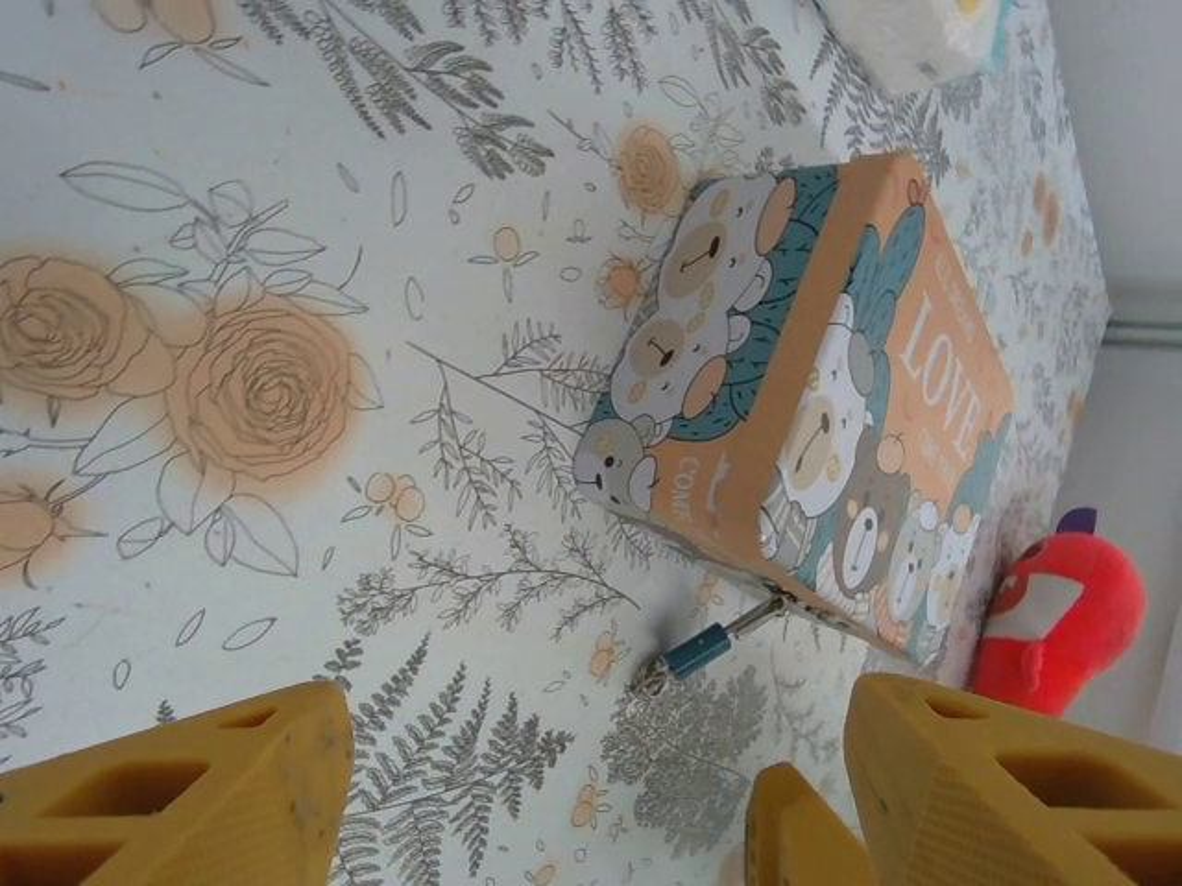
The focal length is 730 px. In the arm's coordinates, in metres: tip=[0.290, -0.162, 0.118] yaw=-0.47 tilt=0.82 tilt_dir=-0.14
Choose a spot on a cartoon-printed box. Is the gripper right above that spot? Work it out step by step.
Cartoon-printed box: pixel (802, 416)
Spot straight below the gripper: (264, 533)
Error right in the picture ≈ 0.113 m
Error up in the picture ≈ 0.020 m
Picture right, in the arm's axes = (cos(yaw), sin(yaw)) = (cos(-0.47), sin(-0.47)) = (0.892, -0.453)
Picture up, in the arm's axes = (-sin(yaw), cos(yaw)) = (0.453, 0.892)
Move = error right · picture right + error up · picture up = 0.113 · (0.892, -0.453) + 0.020 · (0.453, 0.892) = (0.110, -0.033) m
New position = tip + move = (0.290, -0.162) + (0.110, -0.033) = (0.400, -0.195) m
Length of the move = √(0.110² + (-0.033)²) = 0.115 m
Lined up (within 0.02 m)? 0.115 ≥ 0.02, so no
